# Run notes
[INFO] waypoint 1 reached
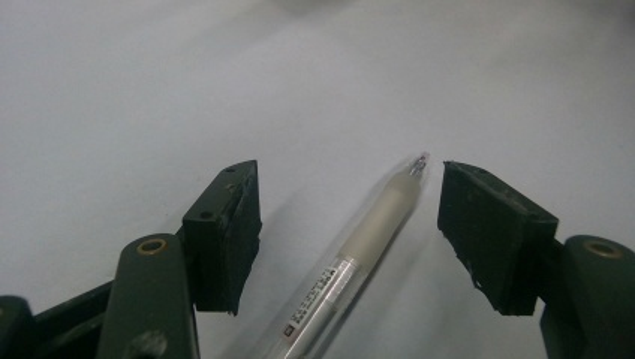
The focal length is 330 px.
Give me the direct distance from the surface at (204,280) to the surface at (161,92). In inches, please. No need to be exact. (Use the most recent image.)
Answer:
~4 inches.
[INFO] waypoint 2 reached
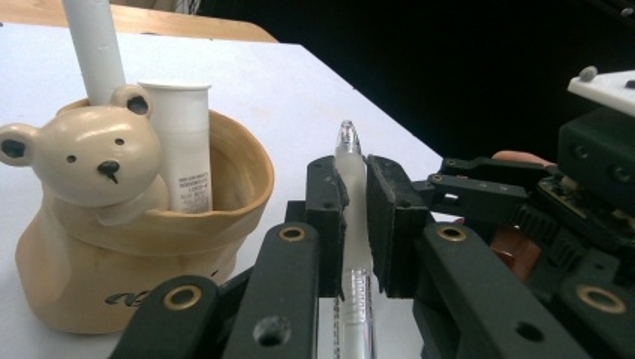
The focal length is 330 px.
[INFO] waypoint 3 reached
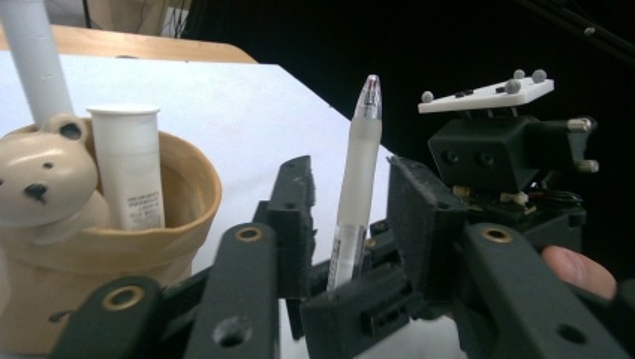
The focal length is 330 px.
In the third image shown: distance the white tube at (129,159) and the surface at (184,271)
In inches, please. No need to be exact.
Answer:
~2 inches.
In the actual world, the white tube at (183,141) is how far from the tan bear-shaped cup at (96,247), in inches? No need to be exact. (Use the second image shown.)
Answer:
~2 inches.
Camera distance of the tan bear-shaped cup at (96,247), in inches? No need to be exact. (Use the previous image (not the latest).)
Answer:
~4 inches.
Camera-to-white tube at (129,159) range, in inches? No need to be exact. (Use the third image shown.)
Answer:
~5 inches.
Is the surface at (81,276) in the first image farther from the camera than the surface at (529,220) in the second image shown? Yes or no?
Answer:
No.
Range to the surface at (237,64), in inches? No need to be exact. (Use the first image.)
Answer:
~6 inches.
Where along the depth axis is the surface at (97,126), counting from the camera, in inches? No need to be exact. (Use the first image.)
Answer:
~5 inches.
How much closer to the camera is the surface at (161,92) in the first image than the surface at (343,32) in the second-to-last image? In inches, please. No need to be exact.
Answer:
39 inches.
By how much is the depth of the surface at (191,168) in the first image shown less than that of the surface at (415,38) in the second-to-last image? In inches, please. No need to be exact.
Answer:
35 inches.
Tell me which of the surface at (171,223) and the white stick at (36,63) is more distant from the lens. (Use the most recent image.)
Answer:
The surface at (171,223).
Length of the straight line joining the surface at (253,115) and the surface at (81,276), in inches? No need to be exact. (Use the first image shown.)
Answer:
~3 inches.
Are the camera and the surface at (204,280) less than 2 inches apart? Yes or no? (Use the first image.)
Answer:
No.
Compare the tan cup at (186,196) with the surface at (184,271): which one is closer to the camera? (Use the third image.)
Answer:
The surface at (184,271).
